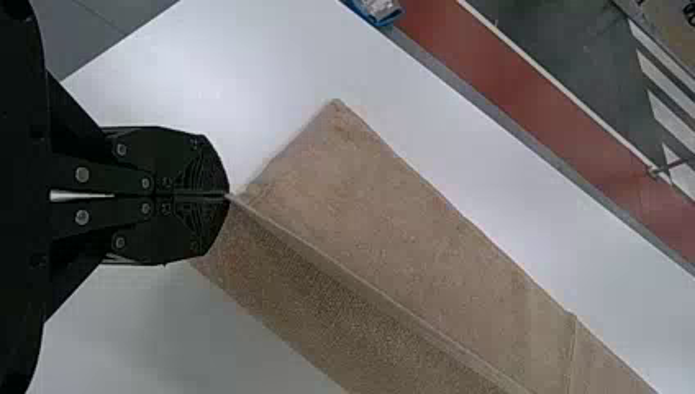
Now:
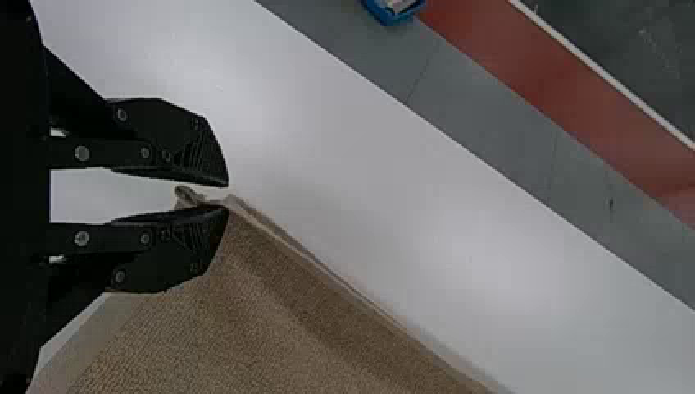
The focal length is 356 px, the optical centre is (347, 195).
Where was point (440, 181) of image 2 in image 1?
[455, 119]
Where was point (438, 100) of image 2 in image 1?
hidden
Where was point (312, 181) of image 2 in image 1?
[379, 109]
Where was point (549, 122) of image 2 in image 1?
[512, 122]
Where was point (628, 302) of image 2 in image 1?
[578, 210]
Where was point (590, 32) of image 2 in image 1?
[543, 46]
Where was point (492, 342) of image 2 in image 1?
[495, 217]
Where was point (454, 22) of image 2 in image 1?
[428, 31]
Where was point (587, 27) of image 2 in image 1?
[541, 41]
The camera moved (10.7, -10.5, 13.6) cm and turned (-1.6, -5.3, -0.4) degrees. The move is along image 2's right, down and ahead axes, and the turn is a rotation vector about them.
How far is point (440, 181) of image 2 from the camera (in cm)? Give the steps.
Same point in image 1: (455, 119)
Lens distortion: small
With the camera's turn undone = (455, 119) rotated by (1.6, 5.3, 0.4) degrees = (494, 107)
Parallax in y = 107 − 181 = -74 px
Pixels from centre = 107 − 195 = -88 px
Depth = (focal length × move down − pixels from centre × move ahead) ÷ parallax = (356 × (-10.5) − (-88) × 13.6) ÷ (-74) = (-3738 − (-1196.8)) ÷ (-74) = -2541.2 ÷ (-74) = 34.3 cm
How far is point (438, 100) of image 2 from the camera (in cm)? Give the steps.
Same point in image 1: hidden, so can't triangulate
Depth ≈ 168.1 cm
